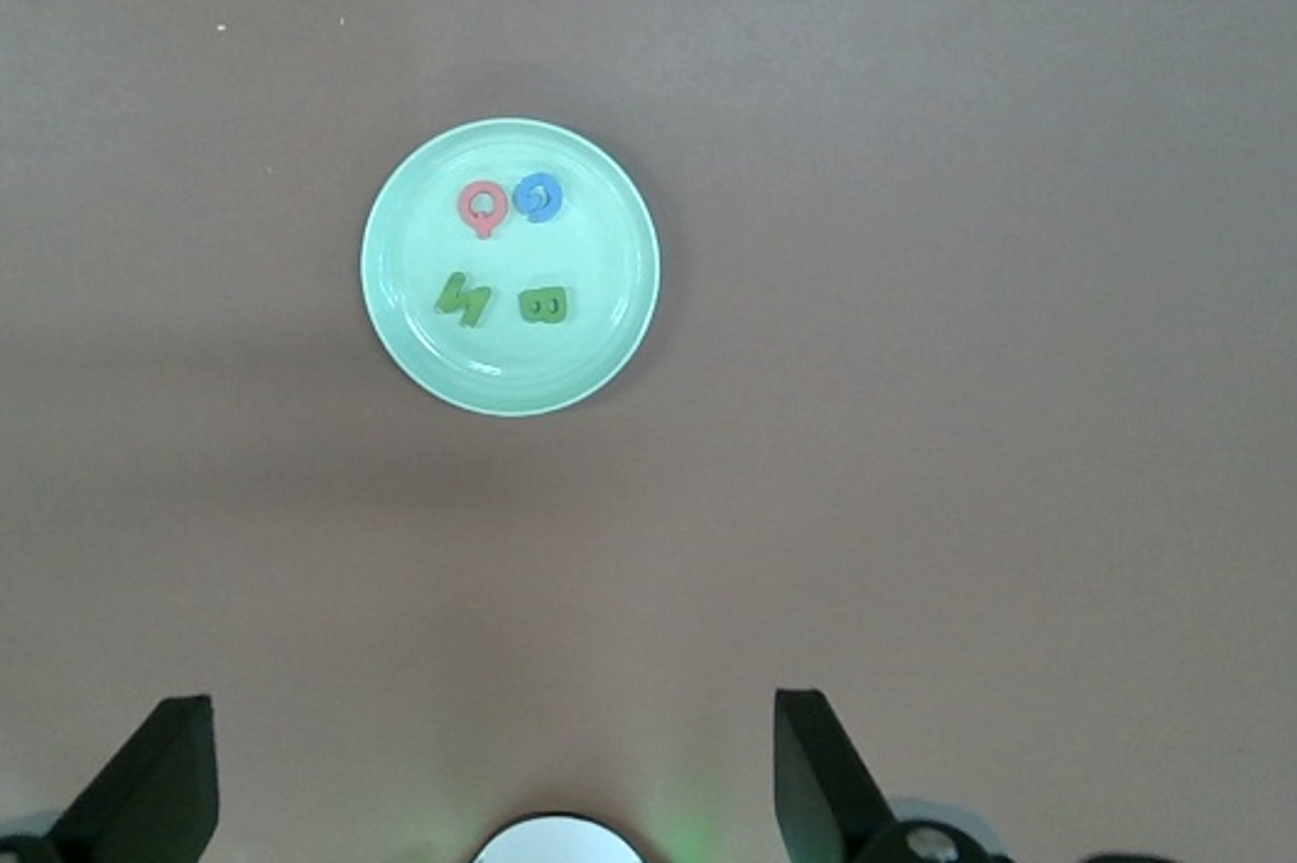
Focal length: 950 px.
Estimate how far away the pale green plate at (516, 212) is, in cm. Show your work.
True span ≈ 19.8 cm
Edges: (444, 136), (577, 401)
Span in pixels = √((577 − 444)² + (401 − 136)²) = 297 px
Distance = focal length × true span ÷ span in pixels = 950 × 19.8 ÷ 297 = 63.3 cm
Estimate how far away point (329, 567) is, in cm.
70.6
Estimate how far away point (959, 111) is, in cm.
62.2
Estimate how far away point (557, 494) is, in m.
0.686
